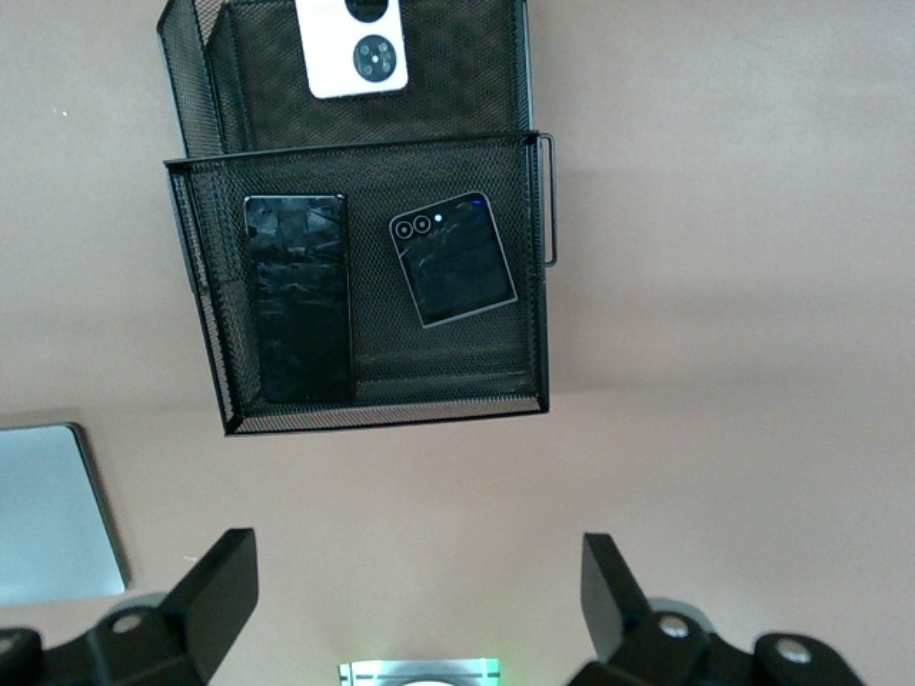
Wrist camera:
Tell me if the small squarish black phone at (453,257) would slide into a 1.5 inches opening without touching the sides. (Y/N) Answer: N
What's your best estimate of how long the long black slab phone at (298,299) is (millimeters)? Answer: That's around 154 millimeters.
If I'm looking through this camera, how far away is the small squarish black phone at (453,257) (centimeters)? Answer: The small squarish black phone at (453,257) sits about 41.5 centimeters away.
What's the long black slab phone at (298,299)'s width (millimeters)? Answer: Something like 72 millimeters.
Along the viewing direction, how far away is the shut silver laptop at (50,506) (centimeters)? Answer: It's about 60.1 centimeters away.
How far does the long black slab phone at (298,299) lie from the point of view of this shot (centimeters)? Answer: 40.5 centimeters.
